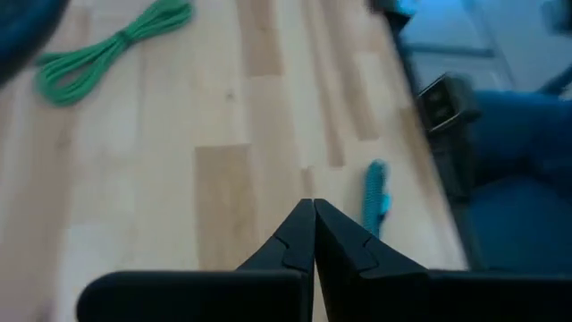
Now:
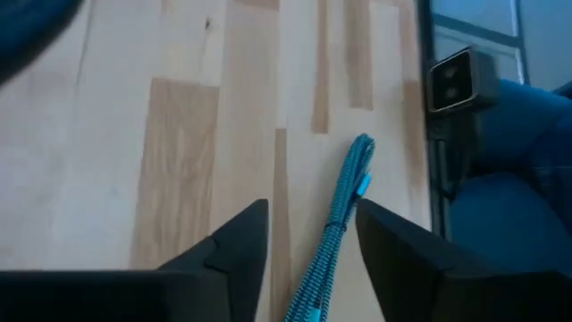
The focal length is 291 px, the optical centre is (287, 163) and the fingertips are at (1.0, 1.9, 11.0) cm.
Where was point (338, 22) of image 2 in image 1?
[332, 73]
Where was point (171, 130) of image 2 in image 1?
[216, 186]
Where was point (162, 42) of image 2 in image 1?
[196, 117]
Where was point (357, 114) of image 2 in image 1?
[366, 144]
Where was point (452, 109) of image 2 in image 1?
[446, 125]
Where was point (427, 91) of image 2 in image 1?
[421, 114]
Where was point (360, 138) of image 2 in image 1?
[374, 163]
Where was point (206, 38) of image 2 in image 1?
[230, 108]
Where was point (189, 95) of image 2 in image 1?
[226, 155]
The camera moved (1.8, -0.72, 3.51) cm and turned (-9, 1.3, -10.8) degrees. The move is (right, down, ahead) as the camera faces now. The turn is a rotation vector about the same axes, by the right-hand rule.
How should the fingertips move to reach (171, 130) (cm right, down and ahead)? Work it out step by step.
Same point in image 1: (216, 186)
Lens distortion: small
With the camera's turn undone = (216, 186) rotated by (9, -1.3, 10.8) degrees = (210, 126)
Parallax in x = 210 - 171 = 39 px
Pixels from centre = 210 - 287 = -77 px
Depth = (focal length · move right - pixels from centre · move ahead) / parallax = (291 · 1.8 - (-77) · 3.51) / 39 = (523.8 - (-270.27)) / 39 = 794.07 / 39 = 20.4 cm
Right of the camera = (x - centre x) · depth / focal length = (171 - 287) · 20.4 / 291 = -8.1 cm
Down from the camera = (y - centre y) · depth / focal length = (130 - 163) · 20.4 / 291 = -2.3 cm
From the fingertips = (right, down, depth) - fingertips = (-8.1, -2.3, 20.4) - (1.0, 1.9, 11.0) = (-9.1, -4.2, 9.4) cm
Would closing now pinch that exact spot? no
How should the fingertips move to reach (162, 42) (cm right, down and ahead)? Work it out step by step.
Same point in image 1: (196, 117)
Lens distortion: small
With the camera's turn undone = (196, 117) rotated by (9, -1.3, 10.8) degrees = (200, 50)
Parallax in x = 200 - 162 = 38 px
Pixels from centre = 200 - 287 = -87 px
Depth = (focal length · move right - pixels from centre · move ahead) / parallax = (291 · 1.8 - (-87) · 3.51) / 38 = (523.8 - (-305.37)) / 38 = 829.17 / 38 = 21.8 cm
Right of the camera ≈ -9.5 cm
Down from the camera ≈ -9.2 cm
From the fingertips = (right, down, depth) - fingertips = (-9.5, -9.2, 21.8) - (1.0, 1.9, 11.0) = (-10.5, -11.1, 10.8) cm
Would closing now pinch that exact spot? no
